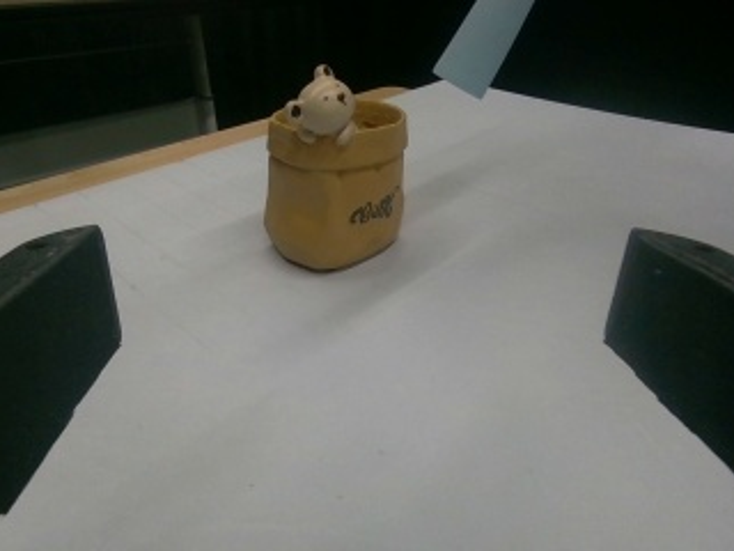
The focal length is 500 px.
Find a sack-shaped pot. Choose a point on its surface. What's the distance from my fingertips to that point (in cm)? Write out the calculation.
Where the fingertips would meet: at (360, 254), depth ≈ 10.8 cm
Sack-shaped pot: at (336, 193), depth ≈ 25.7 cm
Forward = object depth - fingertip depth = 25.7 - 10.8 = 14.9 cm
Right of the fingertips ≈ -0.6 cm
Down from the fingertips ≈ -3.8 cm
Distance = √(forward² + right² + down²) = √(14.9² + (-0.6)² + (-3.8)²) = 15.4 cm
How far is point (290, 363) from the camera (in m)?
0.22
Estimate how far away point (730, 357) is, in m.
0.07
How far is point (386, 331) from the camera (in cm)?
24.1
